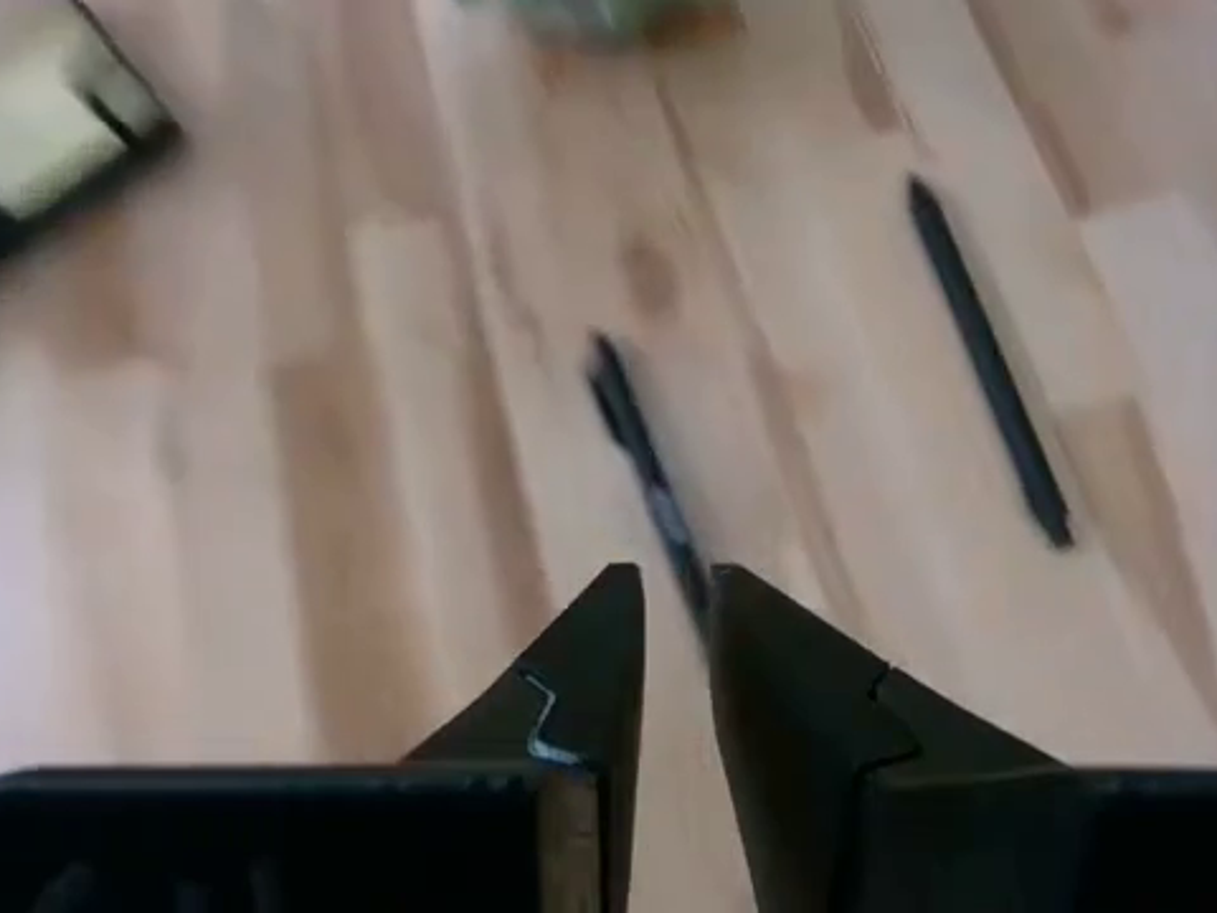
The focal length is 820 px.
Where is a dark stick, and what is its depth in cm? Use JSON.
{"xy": [1045, 498], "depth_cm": 26.9}
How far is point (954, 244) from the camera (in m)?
0.30
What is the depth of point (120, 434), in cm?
31.1
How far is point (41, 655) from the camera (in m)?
0.29
